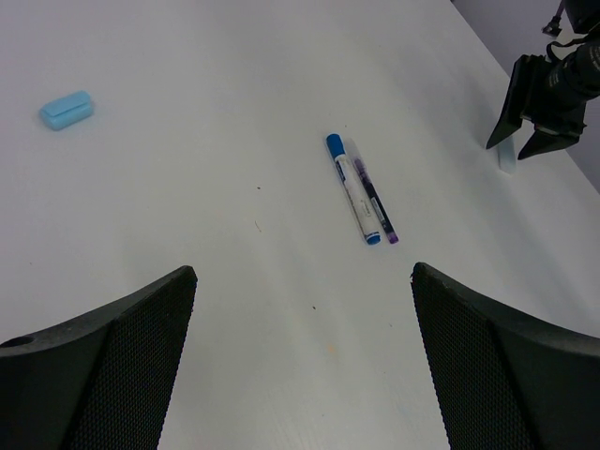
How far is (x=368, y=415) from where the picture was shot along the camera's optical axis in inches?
12.70

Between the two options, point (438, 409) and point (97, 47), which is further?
point (97, 47)

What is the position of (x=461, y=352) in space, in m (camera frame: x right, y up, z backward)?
(0.044, -0.035, -0.102)

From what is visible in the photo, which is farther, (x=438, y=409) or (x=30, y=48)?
(x=30, y=48)

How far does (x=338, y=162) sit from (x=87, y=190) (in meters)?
0.26

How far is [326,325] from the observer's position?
1.137 feet

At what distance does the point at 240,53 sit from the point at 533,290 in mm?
477

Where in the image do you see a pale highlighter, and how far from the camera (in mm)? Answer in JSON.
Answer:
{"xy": [507, 157], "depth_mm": 555}

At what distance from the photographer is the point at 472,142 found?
550 millimetres

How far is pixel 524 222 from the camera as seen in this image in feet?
1.66

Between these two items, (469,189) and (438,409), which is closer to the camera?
(438,409)

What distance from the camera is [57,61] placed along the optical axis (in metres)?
0.38

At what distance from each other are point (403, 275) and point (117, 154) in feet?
1.04

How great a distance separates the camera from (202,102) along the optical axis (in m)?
0.41

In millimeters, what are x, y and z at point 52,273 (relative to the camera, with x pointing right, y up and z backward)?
(-202, -37, -291)

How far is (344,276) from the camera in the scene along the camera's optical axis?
1.235 ft

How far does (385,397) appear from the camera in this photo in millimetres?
334

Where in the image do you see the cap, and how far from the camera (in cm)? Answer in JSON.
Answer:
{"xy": [66, 110], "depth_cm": 34.1}

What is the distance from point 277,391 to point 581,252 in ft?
1.58
